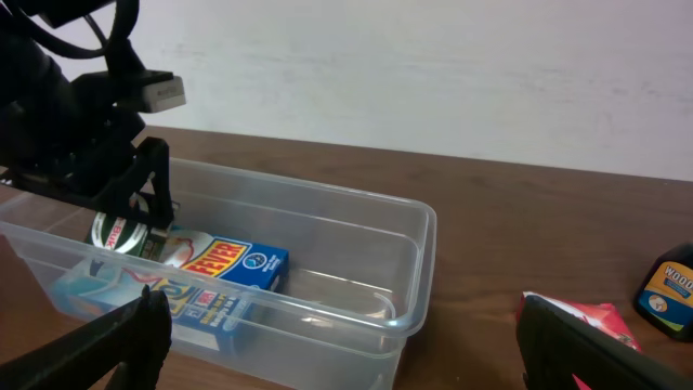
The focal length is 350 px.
If I push the small bottle near [663, 301] from its right side, will it move away from the centre or toward the centre of the photo?
a) away from the centre b) toward the centre
b)

Is the gripper's right side, from the camera's view, the side facing the small bottle near [663, 301]?
a) no b) yes
b)

